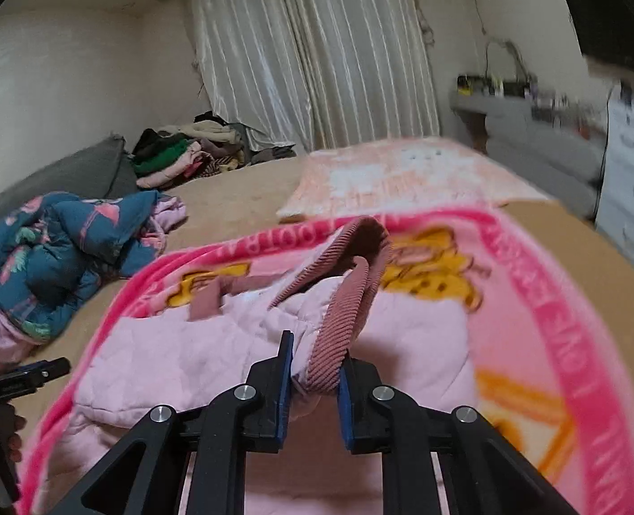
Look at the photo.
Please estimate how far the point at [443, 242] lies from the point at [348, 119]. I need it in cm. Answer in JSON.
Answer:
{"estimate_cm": 221}
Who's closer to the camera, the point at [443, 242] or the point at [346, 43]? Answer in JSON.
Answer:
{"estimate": "point at [443, 242]"}
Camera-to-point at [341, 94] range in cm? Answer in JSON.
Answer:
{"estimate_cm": 215}
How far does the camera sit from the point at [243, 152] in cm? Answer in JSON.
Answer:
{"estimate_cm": 232}
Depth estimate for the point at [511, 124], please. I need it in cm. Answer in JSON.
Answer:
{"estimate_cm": 132}
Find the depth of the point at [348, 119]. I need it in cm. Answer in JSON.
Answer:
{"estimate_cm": 228}
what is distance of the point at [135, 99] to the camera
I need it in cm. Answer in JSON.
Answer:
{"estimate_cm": 191}
